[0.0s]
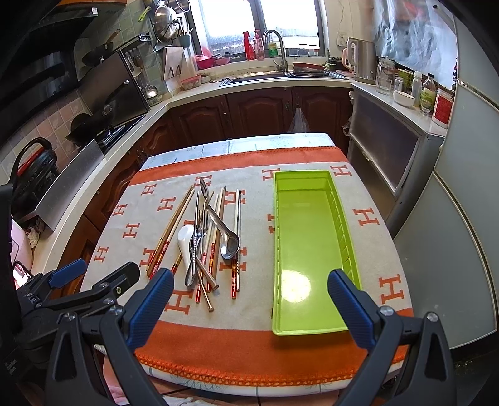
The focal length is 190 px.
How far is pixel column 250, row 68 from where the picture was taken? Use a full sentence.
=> The range from the camera to pixel column 250, row 68 is 118 cm.
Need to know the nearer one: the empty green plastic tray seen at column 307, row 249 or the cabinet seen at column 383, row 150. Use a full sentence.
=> Of the empty green plastic tray seen at column 307, row 249 and the cabinet seen at column 383, row 150, the lower depth value goes to the empty green plastic tray.
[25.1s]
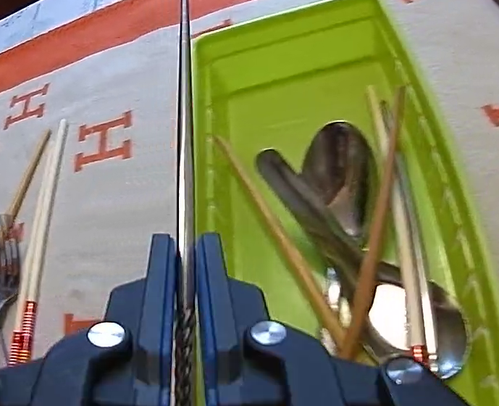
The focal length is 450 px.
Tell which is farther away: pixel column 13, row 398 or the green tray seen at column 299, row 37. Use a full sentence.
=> Between the green tray seen at column 299, row 37 and pixel column 13, row 398, the one that lies farther from the camera is the green tray seen at column 299, row 37.
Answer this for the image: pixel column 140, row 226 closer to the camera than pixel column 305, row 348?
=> No.
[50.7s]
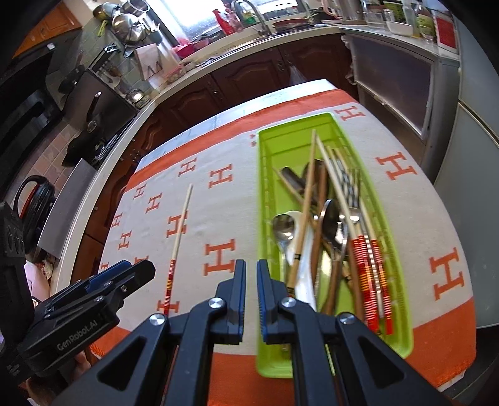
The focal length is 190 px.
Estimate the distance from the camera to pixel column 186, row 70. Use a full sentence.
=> The distance between the lens and pixel column 186, row 70 is 102 cm.
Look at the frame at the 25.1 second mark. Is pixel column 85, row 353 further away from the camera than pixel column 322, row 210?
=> No.
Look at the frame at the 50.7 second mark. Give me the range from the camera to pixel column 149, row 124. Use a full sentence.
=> The distance from the camera to pixel column 149, row 124 is 79 cm.
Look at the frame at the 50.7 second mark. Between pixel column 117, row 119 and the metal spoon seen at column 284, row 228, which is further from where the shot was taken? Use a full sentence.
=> From the camera's viewpoint, the farther of the metal spoon seen at column 284, row 228 and pixel column 117, row 119 is pixel column 117, row 119.
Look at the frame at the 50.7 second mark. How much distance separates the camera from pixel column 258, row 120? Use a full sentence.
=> Pixel column 258, row 120 appears at a camera distance of 38 cm.
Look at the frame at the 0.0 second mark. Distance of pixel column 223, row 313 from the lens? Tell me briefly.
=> Pixel column 223, row 313 sits 26 cm from the camera.
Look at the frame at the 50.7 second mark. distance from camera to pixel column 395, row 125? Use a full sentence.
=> The picture puts pixel column 395, row 125 at a depth of 58 cm.
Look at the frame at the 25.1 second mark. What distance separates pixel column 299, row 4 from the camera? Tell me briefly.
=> The depth of pixel column 299, row 4 is 31 cm.
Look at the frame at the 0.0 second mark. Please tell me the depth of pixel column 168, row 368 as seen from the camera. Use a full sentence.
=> The range from the camera to pixel column 168, row 368 is 20 cm.
